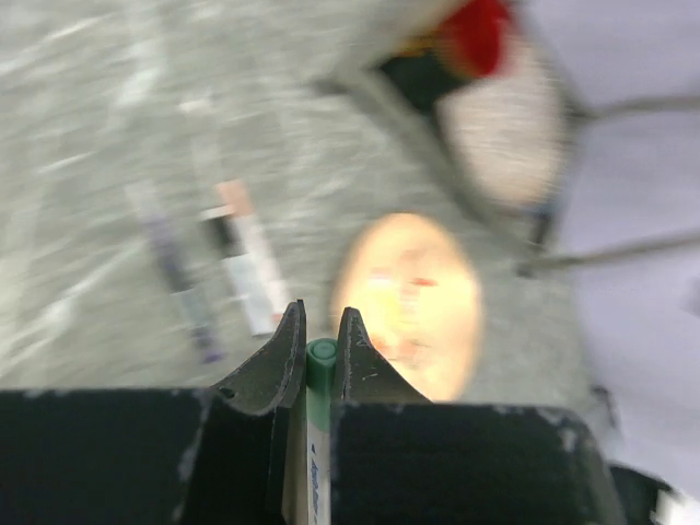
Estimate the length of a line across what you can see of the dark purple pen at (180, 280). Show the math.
Actual size ≈ 14.4 cm
Edge pixels: (136, 183), (217, 360)
Size in pixels = sqrt((217 - 136)^2 + (360 - 183)^2) = 195 px
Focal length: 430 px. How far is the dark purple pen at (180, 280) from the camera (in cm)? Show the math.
Depth = focal length * actual size / size in pixels = 430 * 14.4 / 195 = 31.8 cm
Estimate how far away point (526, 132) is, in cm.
59.4
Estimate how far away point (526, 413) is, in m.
0.033
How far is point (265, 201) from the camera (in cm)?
37.3
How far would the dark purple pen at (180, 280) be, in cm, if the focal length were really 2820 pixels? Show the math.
Depth = focal length * actual size / size in pixels = 2820 * 14.4 / 195 = 208.2 cm
